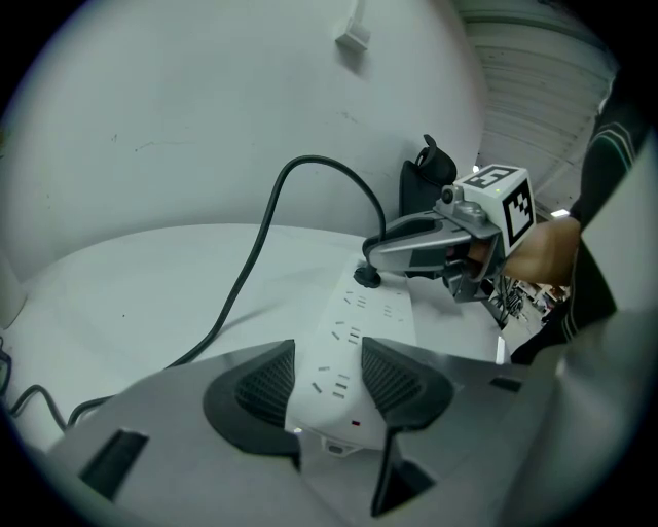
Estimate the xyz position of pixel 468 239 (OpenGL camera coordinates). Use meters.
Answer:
(0.131, 0.023, -0.119)

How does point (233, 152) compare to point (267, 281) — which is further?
point (233, 152)

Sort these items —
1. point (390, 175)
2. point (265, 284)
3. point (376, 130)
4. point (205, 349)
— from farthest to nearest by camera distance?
point (390, 175) > point (376, 130) > point (265, 284) > point (205, 349)

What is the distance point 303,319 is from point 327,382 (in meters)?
0.08

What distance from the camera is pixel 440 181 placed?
610 millimetres

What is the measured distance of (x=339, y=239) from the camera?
1.167 feet

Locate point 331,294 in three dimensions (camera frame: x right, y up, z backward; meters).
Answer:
(0.001, -0.041, -0.197)

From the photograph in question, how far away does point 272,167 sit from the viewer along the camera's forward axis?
34.1 cm

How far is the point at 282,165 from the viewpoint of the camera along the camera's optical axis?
13.84 inches

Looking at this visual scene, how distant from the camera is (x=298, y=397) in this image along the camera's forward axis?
81 mm

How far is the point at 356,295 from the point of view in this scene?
0.619 ft

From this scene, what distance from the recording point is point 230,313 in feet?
0.48

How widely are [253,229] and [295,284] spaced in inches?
7.56

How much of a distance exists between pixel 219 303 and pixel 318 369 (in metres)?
0.13

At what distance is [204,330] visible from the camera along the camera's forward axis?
0.404ft

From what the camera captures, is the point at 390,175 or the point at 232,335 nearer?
the point at 232,335

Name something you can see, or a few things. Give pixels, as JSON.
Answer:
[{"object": "strip", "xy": [355, 320]}, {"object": "cord", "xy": [263, 237]}]

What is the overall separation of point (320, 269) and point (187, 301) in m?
0.19
